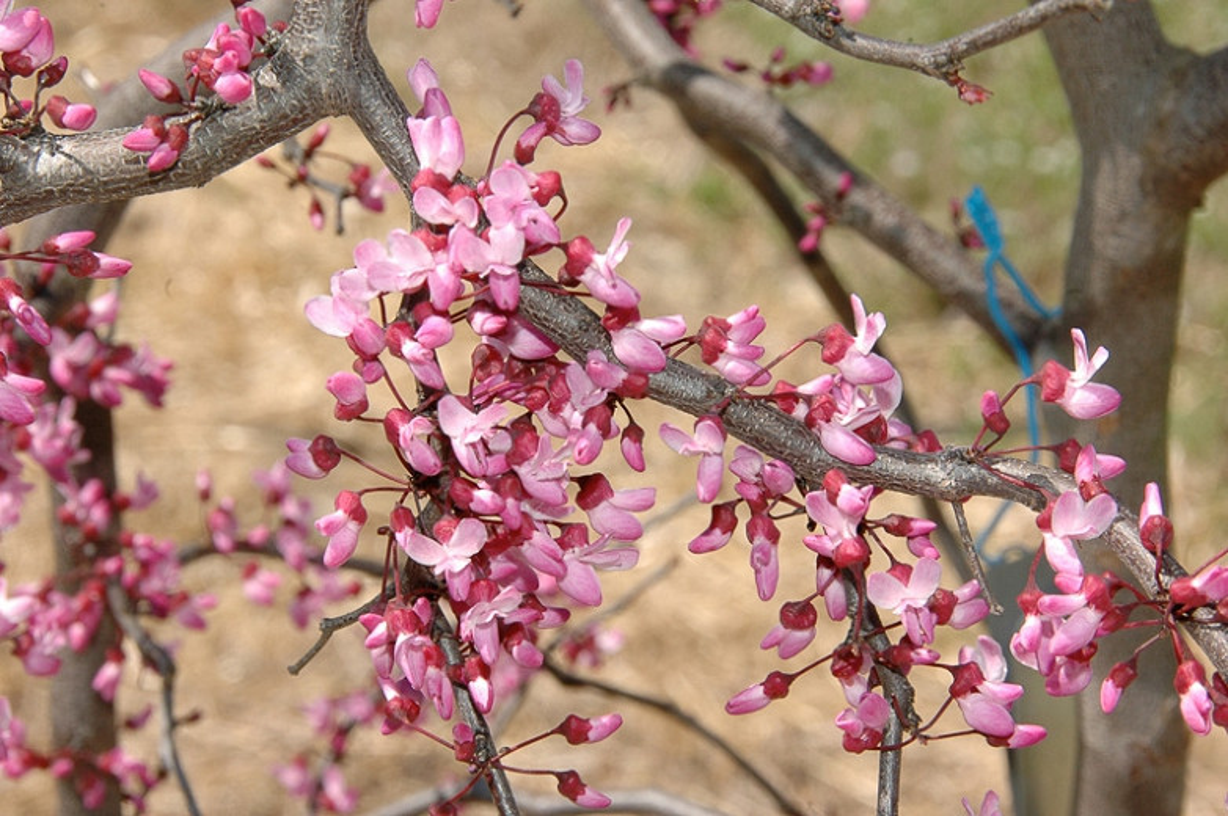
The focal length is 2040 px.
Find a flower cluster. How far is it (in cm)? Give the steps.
Pixel: (487, 432)
Edges: (468, 752), (544, 80)
Size in pixels = √((544 − 468)² + (752 − 80)²) = 676 px
Real size ≈ 9.7 cm
Distance from the camera = focal length × real size ÷ size in pixels = 2040 × 9.7 ÷ 676 = 29.3 cm
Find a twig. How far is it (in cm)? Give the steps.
Pixel: (974, 556)
Edges: (953, 502), (996, 614)
Size in pixels = √((996 − 953)² + (614 − 502)²) = 120 px
Real size ≈ 1.8 cm
Distance from the camera = focal length × real size ÷ size in pixels = 2040 × 1.8 ÷ 120 = 30.6 cm
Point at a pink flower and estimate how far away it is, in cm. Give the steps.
Pixel: (558, 115)
Edges: (528, 163), (583, 66)
Size in pixels = √((583 − 528)² + (163 − 66)²) = 112 px
Real size ≈ 1.7 cm
Distance from the camera = focal length × real size ÷ size in pixels = 2040 × 1.7 ÷ 112 = 31.0 cm
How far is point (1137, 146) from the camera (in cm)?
40.9
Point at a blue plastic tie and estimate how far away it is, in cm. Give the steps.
Pixel: (999, 316)
Edges: (980, 548), (983, 190)
Size in pixels = √((983 − 980)² + (548 − 190)²) = 358 px
Real size ≈ 8.0 cm
Distance from the camera = focal length × real size ÷ size in pixels = 2040 × 8.0 ÷ 358 = 45.6 cm
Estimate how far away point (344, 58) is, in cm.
29.6
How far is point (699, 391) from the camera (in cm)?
29.9
